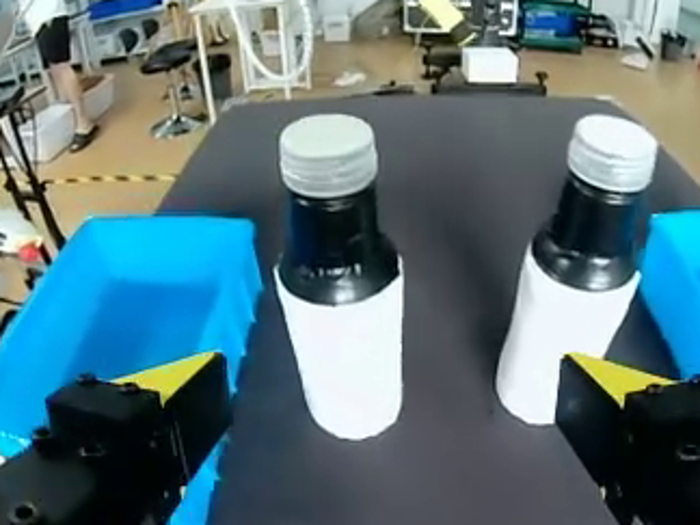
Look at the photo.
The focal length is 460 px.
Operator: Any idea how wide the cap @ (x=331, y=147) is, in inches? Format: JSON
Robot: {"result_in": 1.5}
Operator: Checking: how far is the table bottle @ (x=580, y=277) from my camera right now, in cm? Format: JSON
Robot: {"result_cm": 20.6}
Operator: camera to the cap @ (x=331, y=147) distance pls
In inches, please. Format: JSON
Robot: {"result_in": 6.8}
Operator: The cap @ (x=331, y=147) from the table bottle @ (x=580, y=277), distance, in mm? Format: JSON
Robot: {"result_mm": 129}
